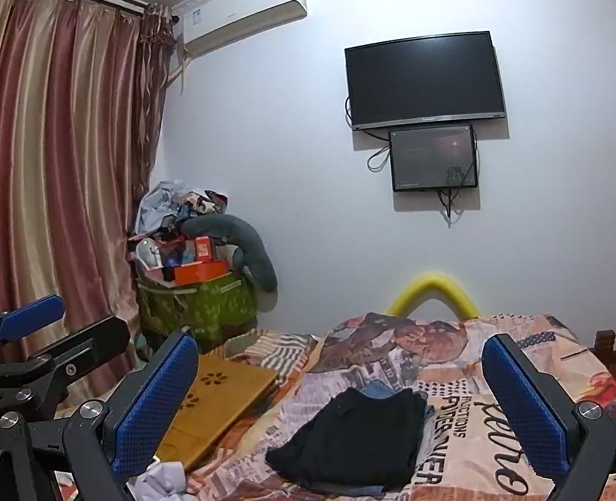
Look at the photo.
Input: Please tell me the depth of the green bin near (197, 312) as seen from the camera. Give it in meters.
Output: 1.64
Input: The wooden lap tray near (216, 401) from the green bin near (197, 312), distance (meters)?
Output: 0.88
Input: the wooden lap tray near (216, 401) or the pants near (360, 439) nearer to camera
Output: pants
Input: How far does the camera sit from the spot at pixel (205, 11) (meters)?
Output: 1.71
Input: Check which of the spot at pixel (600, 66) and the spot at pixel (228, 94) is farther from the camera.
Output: spot at pixel (228, 94)
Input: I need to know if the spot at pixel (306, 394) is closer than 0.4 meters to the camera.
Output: no
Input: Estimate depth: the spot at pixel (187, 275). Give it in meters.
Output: 1.61
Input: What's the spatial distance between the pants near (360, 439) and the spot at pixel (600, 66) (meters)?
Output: 1.89
